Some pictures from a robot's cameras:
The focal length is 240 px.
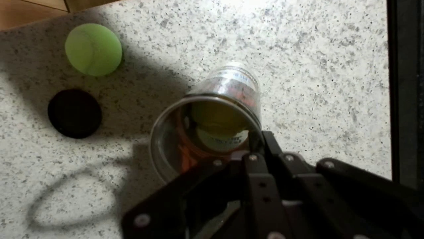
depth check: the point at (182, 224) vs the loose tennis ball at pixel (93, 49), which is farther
loose tennis ball at pixel (93, 49)
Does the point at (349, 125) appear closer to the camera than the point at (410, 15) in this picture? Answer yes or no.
No
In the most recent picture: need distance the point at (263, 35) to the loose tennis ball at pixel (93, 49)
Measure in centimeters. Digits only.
22.9
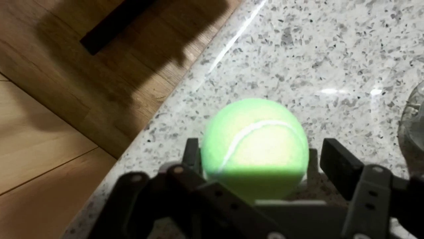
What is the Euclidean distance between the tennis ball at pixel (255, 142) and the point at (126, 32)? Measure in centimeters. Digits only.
104.3
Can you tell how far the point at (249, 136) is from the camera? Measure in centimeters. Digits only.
14.0
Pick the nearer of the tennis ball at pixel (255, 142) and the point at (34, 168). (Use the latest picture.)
tennis ball at pixel (255, 142)
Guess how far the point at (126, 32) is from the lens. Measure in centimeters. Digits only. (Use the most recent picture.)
102.8
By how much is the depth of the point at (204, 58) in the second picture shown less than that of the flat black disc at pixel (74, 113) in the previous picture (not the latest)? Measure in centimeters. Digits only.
18.2
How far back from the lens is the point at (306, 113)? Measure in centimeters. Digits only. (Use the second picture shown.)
19.3
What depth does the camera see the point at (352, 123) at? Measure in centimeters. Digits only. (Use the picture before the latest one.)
39.7
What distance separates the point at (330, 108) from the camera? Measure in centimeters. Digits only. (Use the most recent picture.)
19.3
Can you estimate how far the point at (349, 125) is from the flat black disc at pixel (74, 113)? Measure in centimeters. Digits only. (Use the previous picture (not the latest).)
43.4
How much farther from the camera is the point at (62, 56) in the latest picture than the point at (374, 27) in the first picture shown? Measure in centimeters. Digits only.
66.7
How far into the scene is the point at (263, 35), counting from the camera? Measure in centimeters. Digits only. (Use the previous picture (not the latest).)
35.6
